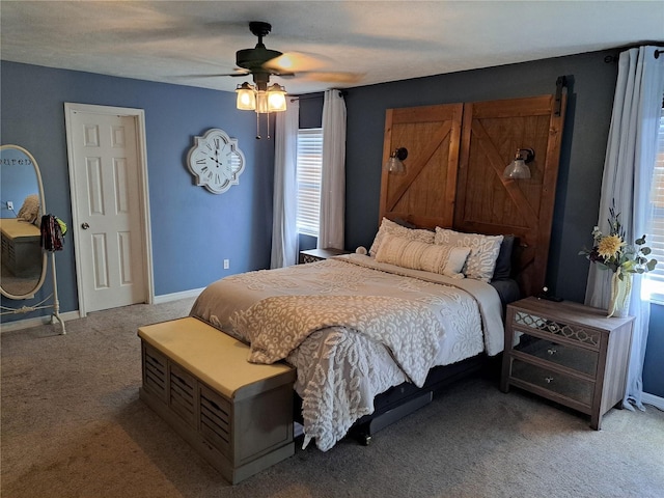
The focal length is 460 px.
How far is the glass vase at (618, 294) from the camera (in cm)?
298.0
